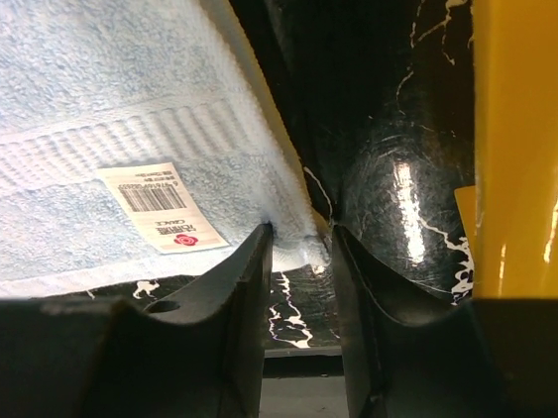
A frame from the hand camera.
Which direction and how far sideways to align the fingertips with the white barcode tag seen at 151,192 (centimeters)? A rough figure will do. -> Left 6 cm.
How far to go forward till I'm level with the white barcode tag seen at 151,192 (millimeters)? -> Approximately 9 mm.
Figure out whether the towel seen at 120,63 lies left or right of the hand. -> Left.
